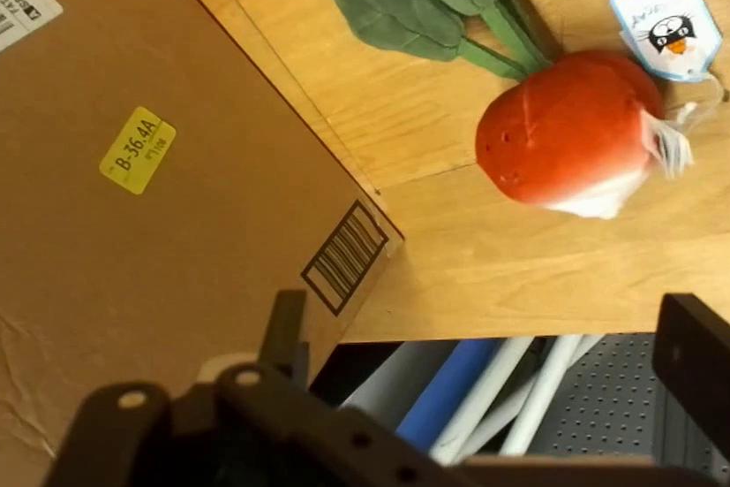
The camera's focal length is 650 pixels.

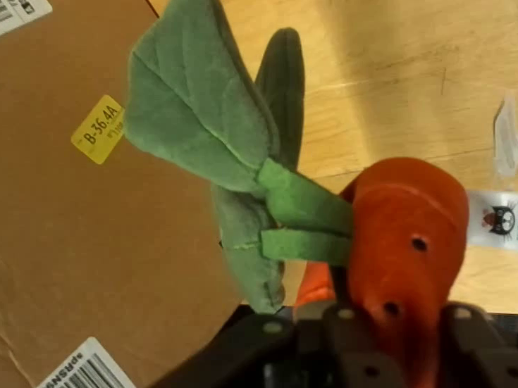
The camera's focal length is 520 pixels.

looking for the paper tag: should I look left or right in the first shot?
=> right
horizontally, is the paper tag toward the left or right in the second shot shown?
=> left
